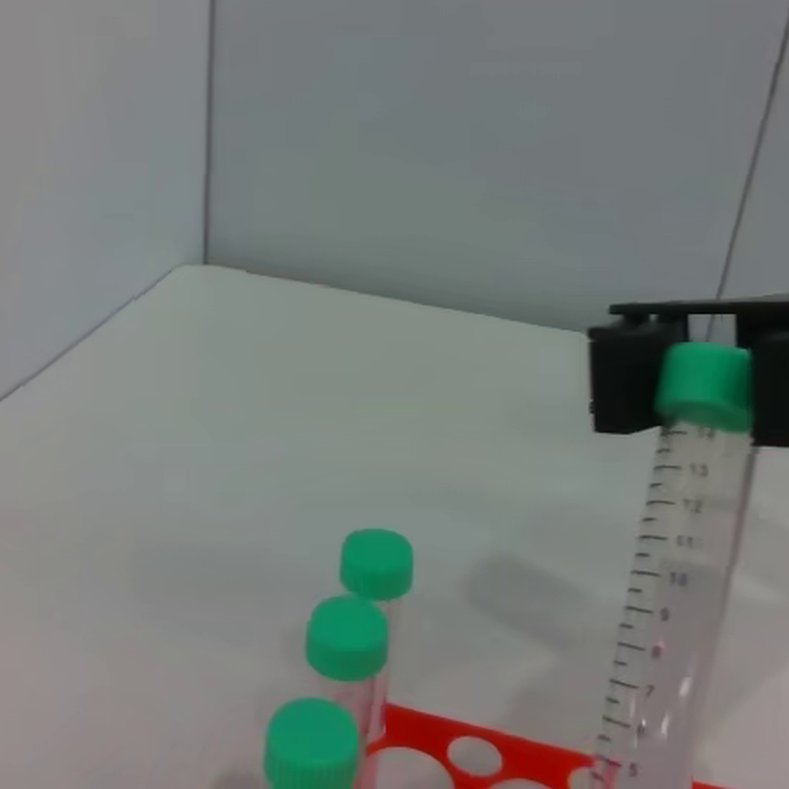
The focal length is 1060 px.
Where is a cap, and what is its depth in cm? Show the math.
Location: (348, 627)
Edge pixels: (347, 596), (347, 679)
Size in pixels = 679 - 596 = 83 px
Real size: about 2.2 cm
Depth = focal length * real size / size in pixels = 1060 * 2.2 / 83 = 28.1 cm
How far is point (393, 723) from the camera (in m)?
0.326
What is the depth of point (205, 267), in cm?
79.8
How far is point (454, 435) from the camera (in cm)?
60.7
